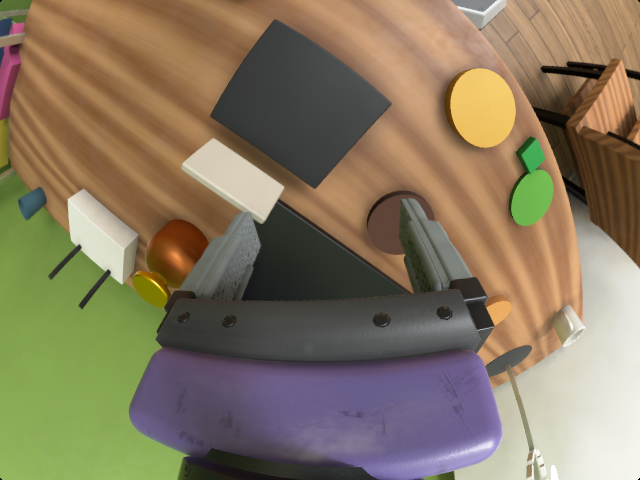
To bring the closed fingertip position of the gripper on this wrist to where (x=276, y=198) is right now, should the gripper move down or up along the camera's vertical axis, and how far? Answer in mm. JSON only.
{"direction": "up", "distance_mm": 24}

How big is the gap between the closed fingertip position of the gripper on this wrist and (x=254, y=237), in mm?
48

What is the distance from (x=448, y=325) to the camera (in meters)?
0.054

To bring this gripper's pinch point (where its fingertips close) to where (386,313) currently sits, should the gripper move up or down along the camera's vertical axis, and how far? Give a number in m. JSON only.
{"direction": "down", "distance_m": 0.030}

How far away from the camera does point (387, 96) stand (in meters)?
0.234

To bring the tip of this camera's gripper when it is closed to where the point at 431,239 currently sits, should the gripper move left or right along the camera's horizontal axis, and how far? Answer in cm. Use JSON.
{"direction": "right", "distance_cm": 4.7}

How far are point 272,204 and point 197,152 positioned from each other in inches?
2.99

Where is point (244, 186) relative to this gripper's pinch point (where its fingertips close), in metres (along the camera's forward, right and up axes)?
(0.026, -0.063, 0.031)

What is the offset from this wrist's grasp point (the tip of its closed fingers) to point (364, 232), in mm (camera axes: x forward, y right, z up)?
(186, 60, 0)

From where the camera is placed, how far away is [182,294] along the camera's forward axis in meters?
0.088

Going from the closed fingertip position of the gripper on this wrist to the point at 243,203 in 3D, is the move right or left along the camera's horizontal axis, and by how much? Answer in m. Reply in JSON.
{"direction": "left", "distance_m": 0.061}

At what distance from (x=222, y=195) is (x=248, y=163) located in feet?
0.138

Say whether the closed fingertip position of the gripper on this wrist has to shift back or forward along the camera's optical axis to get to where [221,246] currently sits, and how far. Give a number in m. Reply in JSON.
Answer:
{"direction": "back", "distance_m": 0.035}

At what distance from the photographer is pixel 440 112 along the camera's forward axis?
0.236 m

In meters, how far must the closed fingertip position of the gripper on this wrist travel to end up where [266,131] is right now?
0.129

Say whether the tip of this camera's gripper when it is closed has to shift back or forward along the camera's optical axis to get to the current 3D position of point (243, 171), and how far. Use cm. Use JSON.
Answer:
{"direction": "forward", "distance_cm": 3.2}

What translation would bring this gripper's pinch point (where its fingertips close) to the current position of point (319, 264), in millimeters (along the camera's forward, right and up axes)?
(210, -4, -48)

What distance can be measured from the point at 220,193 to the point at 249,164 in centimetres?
4.2

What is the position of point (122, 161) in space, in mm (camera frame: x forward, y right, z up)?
(289, -328, 130)

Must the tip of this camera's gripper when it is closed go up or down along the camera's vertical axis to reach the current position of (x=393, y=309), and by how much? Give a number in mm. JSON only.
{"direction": "down", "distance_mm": 29}
